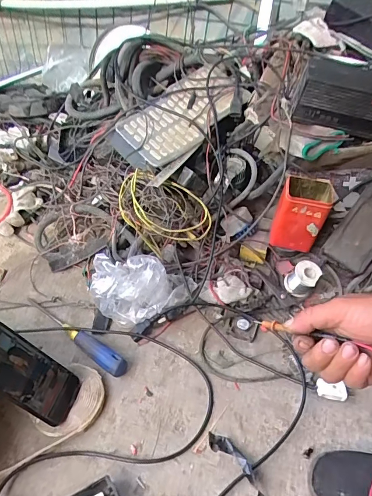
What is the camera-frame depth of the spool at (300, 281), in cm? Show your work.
Edges: (316, 263), (288, 293)
Real size parallel to the image plane ≈ 7.7 cm
Apparent size = sqrt((316 - 288)^2 + (293 - 263)^2) = 41 px
Focal length ≈ 380 px
Distance from the camera = focal length * real size / apparent size = 380 * 7.7 / 41 = 71.4 cm
